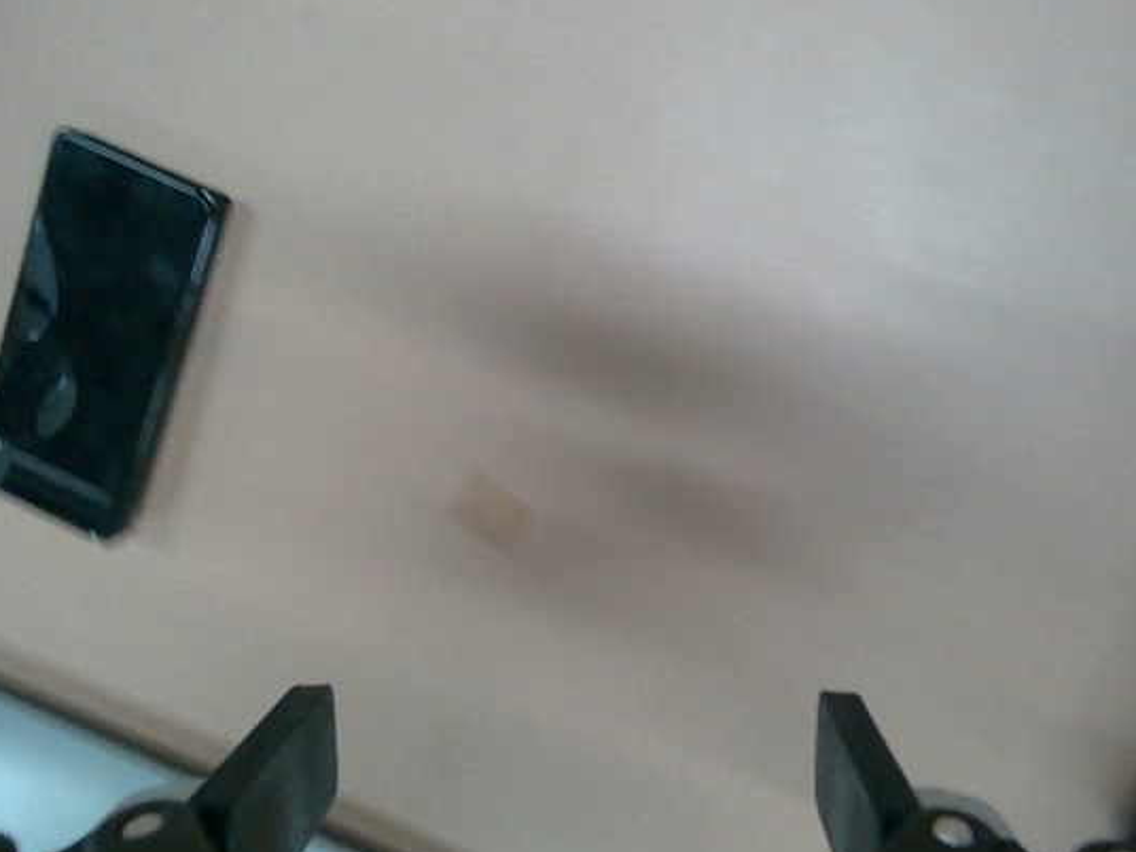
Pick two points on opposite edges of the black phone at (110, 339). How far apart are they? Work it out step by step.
Real size ~ 7.5 cm
Opposite edges: (10, 309), (178, 360)
Apparent size = sqrt((178 - 10)**2 + (360 - 309)**2) = 176 px
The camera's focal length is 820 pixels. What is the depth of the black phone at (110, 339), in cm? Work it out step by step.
Depth = focal length * real size / apparent size = 820 * 7.5 / 176 = 34.9 cm
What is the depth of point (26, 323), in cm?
33.9
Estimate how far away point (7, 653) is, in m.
0.38
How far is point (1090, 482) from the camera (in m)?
0.31
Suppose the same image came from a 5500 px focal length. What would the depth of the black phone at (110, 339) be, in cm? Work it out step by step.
Depth = focal length * real size / apparent size = 5500 * 7.5 / 176 = 234.4 cm
